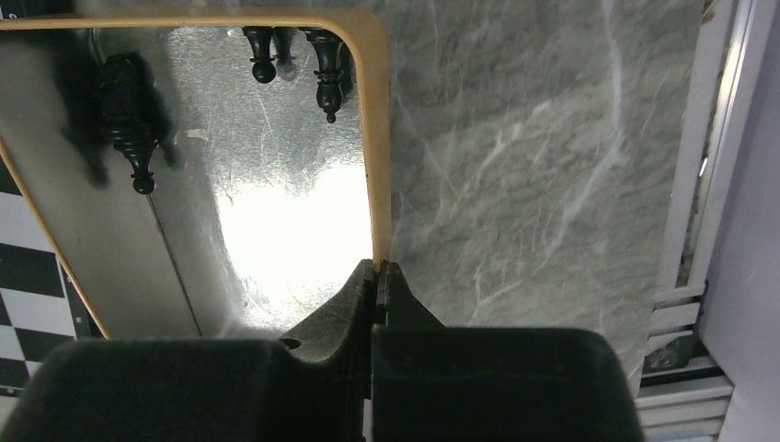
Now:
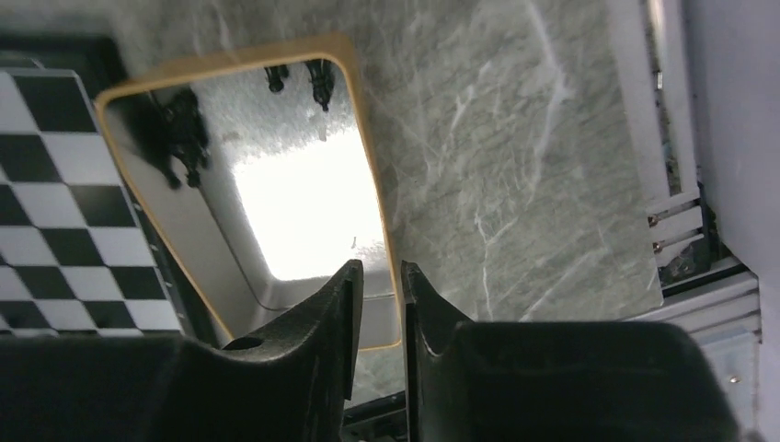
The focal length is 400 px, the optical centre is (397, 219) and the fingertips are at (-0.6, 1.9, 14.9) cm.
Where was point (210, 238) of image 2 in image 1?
[148, 256]
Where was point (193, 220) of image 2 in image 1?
[124, 231]
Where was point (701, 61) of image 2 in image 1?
[753, 157]
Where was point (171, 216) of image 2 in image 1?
[84, 221]
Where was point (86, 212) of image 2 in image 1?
out of view
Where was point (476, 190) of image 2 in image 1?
[487, 242]
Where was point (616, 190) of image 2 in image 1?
[633, 273]
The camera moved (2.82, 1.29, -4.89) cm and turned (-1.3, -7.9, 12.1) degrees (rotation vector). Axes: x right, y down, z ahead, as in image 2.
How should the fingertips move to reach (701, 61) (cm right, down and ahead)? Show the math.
Match in image 1: (753, 157)
Lens distortion: small
With the camera's turn undone = (753, 157) rotated by (1.3, 7.9, -12.1) degrees = (842, 47)
Disparity in x = 842 - 701 = 141 px
Pixels from centre = 842 - 397 = 445 px
Depth = (focal length * move right - pixels from centre * move ahead) / disparity = (400 * 2.82 - 445 * (-4.89)) / 141 = (1128 - (-2176.05)) / 141 = 3304.05 / 141 = 23.4 cm
Right of the camera: about 18.0 cm
Down from the camera: about -9.4 cm
From the fingertips = (right, down, depth) - fingertips = (18.0, -9.4, 23.4) - (-0.6, 1.9, 14.9) = (18.6, -11.3, 8.5) cm
Between the fingers? no
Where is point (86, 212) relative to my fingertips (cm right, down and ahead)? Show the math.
Match in image 1: out of view, so can't triangulate
Estimated depth: about 24.3 cm
Right of the camera: about -19.2 cm
Down from the camera: about -0.4 cm
From the fingertips = (right, down, depth) - fingertips = (-19.2, -0.4, 24.3) - (-0.6, 1.9, 14.9) = (-18.6, -2.3, 9.4) cm
Between the fingers? no
